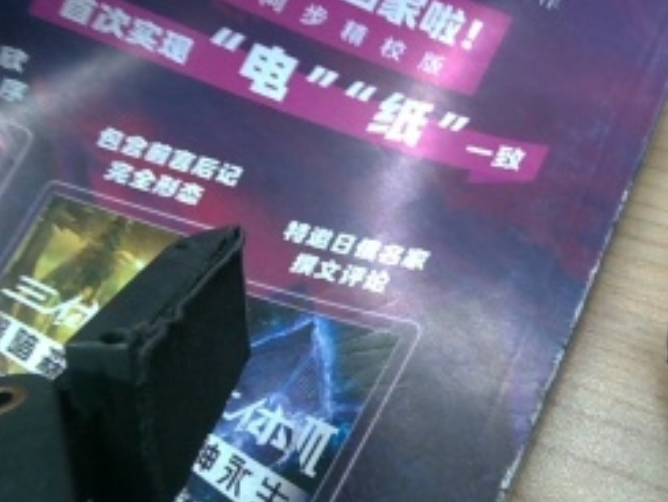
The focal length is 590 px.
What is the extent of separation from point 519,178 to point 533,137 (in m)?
0.012

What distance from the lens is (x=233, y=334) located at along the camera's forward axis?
88 mm

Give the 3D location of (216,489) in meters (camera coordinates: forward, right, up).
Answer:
(0.112, -0.021, -0.043)

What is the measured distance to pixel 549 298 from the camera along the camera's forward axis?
111mm

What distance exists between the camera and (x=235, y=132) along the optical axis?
14.3 centimetres

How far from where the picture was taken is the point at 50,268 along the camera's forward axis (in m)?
0.139

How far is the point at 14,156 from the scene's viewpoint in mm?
140

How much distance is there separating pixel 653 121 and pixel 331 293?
8.1cm

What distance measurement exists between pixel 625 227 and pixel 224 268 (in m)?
0.085

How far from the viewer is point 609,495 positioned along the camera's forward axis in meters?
0.097

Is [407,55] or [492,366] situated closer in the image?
[492,366]

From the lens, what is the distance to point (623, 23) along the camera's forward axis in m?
0.139

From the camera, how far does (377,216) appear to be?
0.132 m

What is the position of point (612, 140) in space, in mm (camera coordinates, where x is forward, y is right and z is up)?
(125, 62, 25)

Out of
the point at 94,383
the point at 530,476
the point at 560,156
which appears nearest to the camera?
the point at 94,383

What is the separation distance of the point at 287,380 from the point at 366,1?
0.296 feet

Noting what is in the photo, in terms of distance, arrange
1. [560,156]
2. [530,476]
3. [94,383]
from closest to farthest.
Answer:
[94,383]
[530,476]
[560,156]

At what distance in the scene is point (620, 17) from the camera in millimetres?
139

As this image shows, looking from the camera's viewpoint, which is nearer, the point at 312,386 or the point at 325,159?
the point at 312,386

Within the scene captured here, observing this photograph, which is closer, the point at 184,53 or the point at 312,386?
the point at 312,386

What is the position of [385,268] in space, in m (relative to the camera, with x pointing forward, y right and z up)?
(0.125, 0.011, -0.004)

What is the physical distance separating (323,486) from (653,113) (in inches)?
4.14

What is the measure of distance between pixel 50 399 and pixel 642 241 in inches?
4.27
